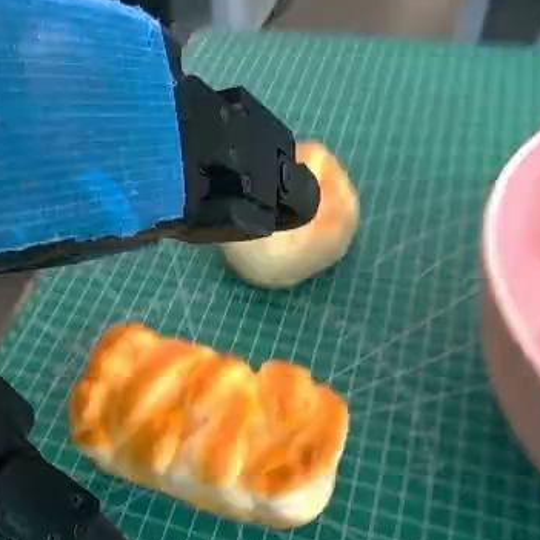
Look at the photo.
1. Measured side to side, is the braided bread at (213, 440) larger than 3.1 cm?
Yes.
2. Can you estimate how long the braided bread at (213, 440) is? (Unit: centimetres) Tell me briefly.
10.5 cm, roughly.
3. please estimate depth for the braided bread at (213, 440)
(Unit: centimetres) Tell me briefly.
Estimated at 21.7 cm.
